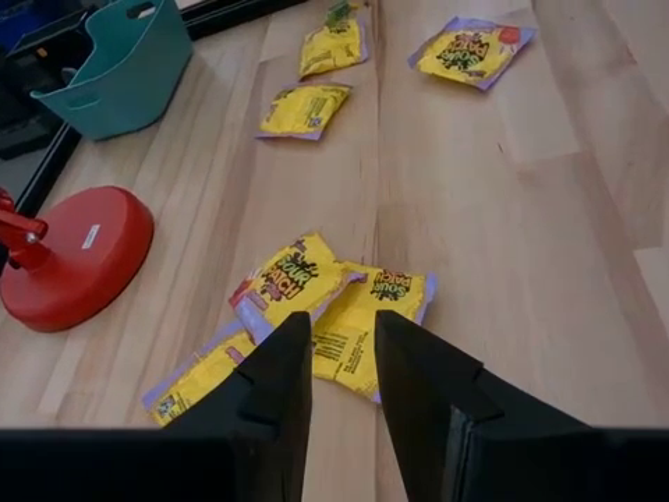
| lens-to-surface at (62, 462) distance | 3 cm |
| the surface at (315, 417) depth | 25 cm |
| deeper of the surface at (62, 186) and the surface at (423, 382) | the surface at (62, 186) |
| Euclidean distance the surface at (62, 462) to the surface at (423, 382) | 6 cm |
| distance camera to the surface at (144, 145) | 49 cm |
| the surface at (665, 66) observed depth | 33 cm |
